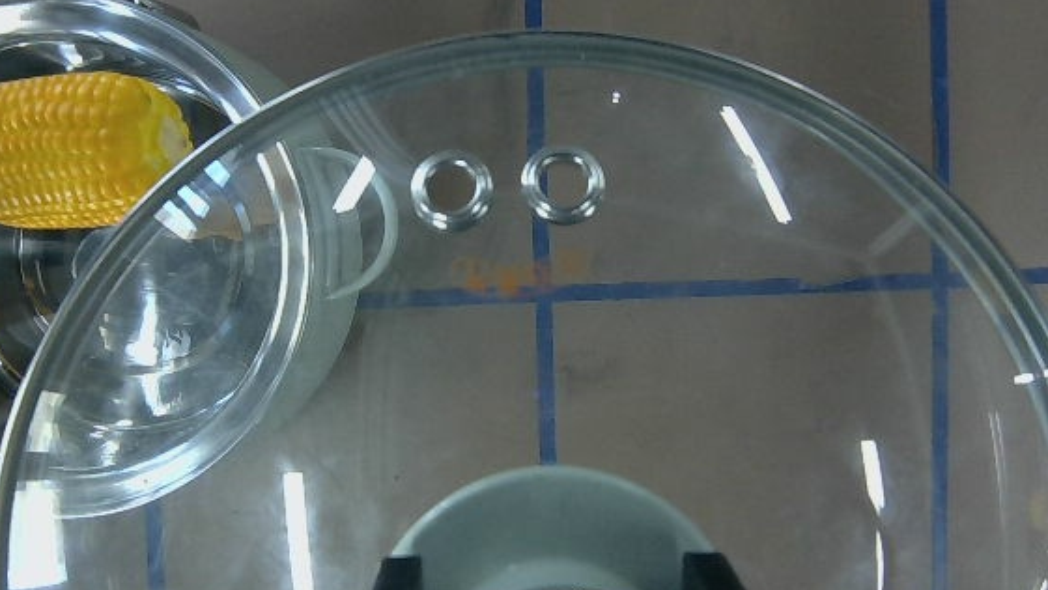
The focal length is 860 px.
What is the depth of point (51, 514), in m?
0.194
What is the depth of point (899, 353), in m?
0.507
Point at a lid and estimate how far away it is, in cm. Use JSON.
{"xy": [628, 264], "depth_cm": 49.8}
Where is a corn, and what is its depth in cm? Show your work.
Position in the image: (53, 152)
Endpoints: (38, 79), (38, 226)
Span in pixels = 226 - 79 = 147 px
True span: about 5.9 cm
Depth = focal length * true span / span in pixels = 860 * 5.9 / 147 = 34.5 cm
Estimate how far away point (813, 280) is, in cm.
50.3
